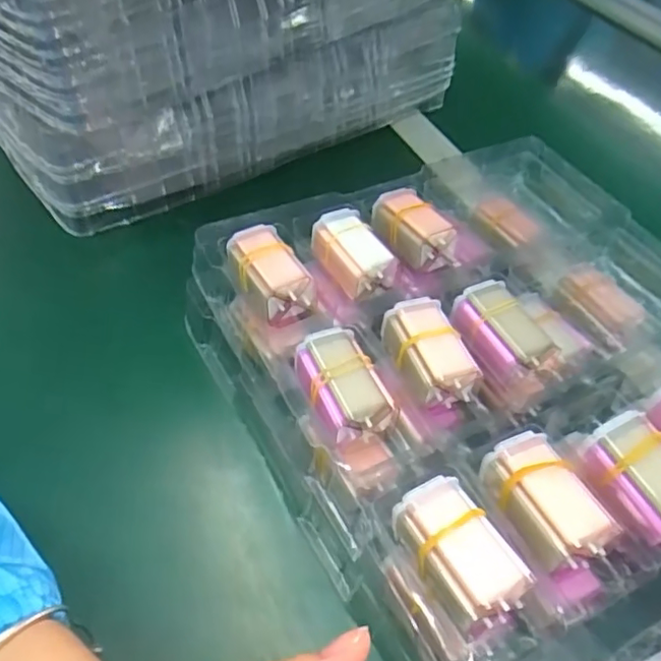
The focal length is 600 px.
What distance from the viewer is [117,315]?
637 millimetres

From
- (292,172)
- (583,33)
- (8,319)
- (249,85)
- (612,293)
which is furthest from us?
(583,33)

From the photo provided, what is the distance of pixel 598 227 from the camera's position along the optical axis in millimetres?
432

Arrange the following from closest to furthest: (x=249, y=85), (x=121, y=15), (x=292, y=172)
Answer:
(x=121, y=15), (x=249, y=85), (x=292, y=172)

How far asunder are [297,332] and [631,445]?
18.8 cm

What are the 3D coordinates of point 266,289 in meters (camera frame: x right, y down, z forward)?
(-0.037, -0.024, 0.355)

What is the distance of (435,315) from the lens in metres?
0.350

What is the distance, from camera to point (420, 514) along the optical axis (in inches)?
10.56

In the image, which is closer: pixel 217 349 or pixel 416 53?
pixel 217 349

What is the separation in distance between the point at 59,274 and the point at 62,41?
0.988 feet

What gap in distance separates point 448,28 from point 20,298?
20.94 inches

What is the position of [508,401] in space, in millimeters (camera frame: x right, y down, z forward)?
(102, 40, 343)

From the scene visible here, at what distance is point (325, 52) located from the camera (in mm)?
513

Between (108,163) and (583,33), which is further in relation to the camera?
(583,33)

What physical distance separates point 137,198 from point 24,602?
318 mm

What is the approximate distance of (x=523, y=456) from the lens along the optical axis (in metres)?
0.288

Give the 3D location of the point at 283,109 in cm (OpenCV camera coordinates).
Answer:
(-4.0, -18.5, 50.4)

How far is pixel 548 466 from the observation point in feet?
0.930

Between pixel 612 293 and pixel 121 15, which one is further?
pixel 612 293

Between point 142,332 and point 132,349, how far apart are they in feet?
0.116

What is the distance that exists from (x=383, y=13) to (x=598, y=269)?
0.296 metres

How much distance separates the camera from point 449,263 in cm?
41.2

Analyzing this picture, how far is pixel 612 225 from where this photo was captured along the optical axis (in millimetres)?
428
